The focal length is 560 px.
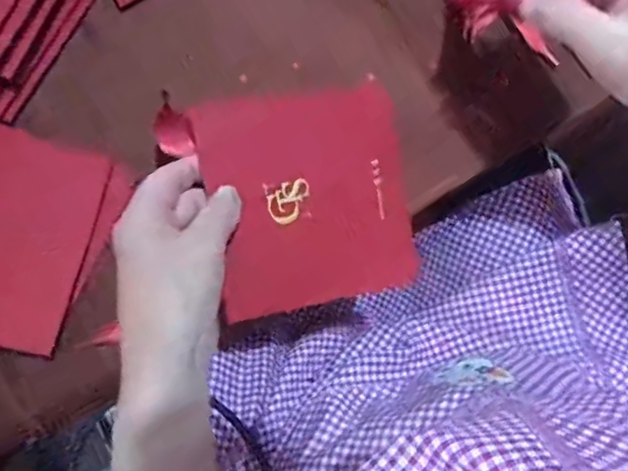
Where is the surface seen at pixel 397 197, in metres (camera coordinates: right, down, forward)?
(0.059, -0.027, 0.391)

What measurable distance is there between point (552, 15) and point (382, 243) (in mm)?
173

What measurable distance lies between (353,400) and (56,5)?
0.364 metres

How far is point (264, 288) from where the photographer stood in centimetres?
35.3

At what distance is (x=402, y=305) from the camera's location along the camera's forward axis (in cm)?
44.2

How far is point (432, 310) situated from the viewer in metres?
0.441

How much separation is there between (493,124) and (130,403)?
309 millimetres

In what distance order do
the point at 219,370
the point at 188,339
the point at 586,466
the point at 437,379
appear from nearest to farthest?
1. the point at 586,466
2. the point at 188,339
3. the point at 437,379
4. the point at 219,370

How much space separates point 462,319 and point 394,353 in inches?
2.54

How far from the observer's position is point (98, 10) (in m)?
0.437

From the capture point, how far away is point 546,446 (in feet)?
0.703

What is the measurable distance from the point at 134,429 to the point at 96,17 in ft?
1.057

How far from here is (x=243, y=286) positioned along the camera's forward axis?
34.6 cm

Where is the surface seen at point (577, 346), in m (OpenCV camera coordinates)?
(0.202, 0.085, 0.426)

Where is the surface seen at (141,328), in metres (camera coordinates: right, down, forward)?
(-0.087, 0.047, 0.282)

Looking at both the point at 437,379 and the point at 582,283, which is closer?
the point at 437,379

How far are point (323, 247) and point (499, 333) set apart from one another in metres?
0.170

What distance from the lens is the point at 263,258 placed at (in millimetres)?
353

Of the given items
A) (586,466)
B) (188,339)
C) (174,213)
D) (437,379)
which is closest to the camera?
(586,466)

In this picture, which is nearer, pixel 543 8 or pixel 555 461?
pixel 555 461

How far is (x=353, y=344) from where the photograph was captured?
43.0 cm

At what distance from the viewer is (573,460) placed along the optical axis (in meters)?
0.203

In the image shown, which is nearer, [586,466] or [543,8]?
[586,466]
